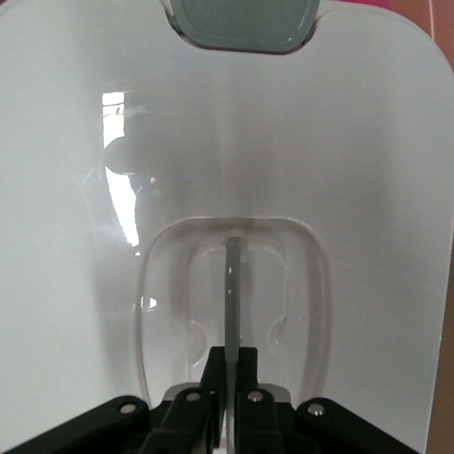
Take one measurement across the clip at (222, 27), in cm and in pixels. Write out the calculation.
Real size: about 6.4 cm
Opposite edges: (172, 27), (313, 27)
Apparent size = 313 - 172 = 141 px
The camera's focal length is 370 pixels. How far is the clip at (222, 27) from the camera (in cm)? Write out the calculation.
Distance from the camera = focal length * real size / apparent size = 370 * 6.4 / 141 = 16.8 cm
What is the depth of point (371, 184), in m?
0.195
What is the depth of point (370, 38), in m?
0.175
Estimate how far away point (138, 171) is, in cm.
17.9
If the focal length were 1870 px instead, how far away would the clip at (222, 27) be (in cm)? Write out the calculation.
Distance from the camera = focal length * real size / apparent size = 1870 * 6.4 / 141 = 84.9 cm
